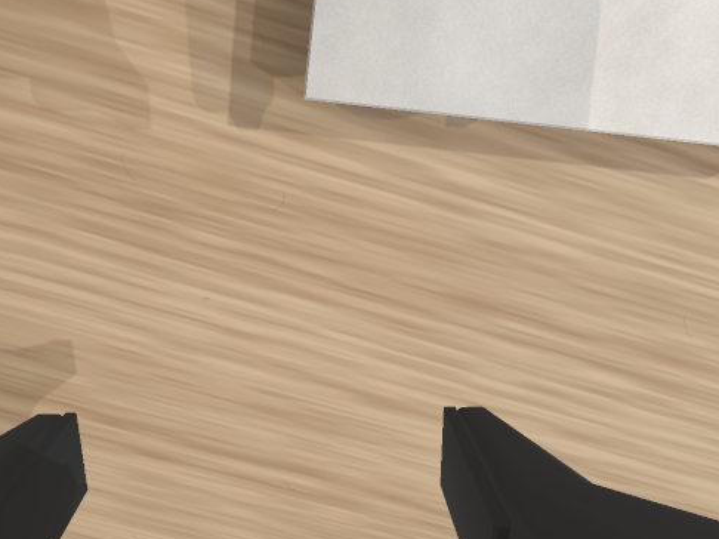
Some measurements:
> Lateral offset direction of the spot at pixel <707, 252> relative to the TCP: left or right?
Right.
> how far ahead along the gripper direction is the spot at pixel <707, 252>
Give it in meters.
0.119 m.
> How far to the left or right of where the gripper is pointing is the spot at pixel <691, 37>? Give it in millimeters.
Right: 129 mm.
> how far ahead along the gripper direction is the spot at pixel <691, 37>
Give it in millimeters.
89 mm.
